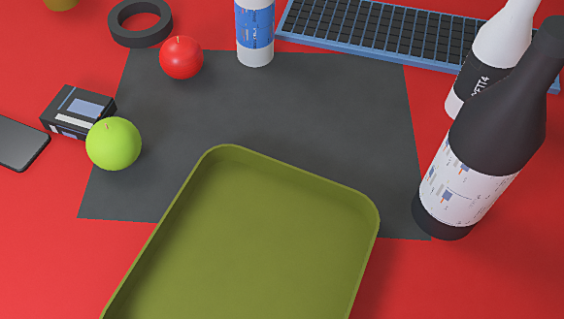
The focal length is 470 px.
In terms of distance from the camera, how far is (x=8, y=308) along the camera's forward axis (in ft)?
1.740

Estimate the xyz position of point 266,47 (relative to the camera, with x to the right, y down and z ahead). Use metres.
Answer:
(-0.024, -0.175, 0.725)

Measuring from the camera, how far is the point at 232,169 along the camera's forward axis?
64.2 centimetres

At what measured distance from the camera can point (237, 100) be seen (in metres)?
0.714

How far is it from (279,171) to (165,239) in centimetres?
16.9

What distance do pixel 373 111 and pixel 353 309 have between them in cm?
29.3

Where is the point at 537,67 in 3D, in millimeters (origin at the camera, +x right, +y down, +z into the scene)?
(200, -73, 390)

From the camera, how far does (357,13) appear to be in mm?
811

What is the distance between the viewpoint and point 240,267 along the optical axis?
22.36 inches

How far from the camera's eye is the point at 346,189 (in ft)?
1.949

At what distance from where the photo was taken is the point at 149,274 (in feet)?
1.828

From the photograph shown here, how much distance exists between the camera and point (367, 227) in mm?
604

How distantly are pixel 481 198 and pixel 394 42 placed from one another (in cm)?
34.4

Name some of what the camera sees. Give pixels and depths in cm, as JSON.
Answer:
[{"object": "phone", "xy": [0, 139], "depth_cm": 64.9}, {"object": "tray", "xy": [244, 269], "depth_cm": 56.7}]
